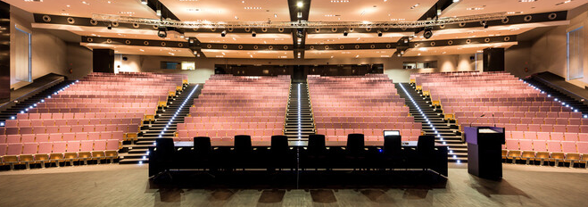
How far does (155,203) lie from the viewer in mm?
3360

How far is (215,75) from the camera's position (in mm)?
15484

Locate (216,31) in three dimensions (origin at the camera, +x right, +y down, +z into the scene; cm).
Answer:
(-304, -282, 1128)

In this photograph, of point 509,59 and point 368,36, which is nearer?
point 368,36

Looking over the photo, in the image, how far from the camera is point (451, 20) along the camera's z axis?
27.1ft

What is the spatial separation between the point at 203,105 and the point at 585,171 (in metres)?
9.52

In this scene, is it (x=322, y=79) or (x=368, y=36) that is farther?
(x=322, y=79)

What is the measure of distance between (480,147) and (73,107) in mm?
10553

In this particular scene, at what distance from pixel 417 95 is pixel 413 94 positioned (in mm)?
339

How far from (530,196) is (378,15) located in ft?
23.5

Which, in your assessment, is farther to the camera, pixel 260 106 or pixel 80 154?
pixel 260 106

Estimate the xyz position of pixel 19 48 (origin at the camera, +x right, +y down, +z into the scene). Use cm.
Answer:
(-984, -197, 1041)

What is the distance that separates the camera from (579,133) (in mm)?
6284

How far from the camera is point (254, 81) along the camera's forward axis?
540 inches

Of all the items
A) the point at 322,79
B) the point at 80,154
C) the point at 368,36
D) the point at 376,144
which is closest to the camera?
the point at 376,144

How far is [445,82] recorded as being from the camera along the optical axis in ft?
40.5

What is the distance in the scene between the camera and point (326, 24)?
881 cm

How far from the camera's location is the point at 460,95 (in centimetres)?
1032

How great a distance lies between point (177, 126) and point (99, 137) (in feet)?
5.87

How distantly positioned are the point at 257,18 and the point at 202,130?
4597 millimetres

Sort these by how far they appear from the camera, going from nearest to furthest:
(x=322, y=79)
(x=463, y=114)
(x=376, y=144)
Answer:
1. (x=376, y=144)
2. (x=463, y=114)
3. (x=322, y=79)

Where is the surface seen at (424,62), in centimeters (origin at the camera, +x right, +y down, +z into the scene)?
(767, -244, 1675)

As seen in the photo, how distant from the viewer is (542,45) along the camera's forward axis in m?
13.1
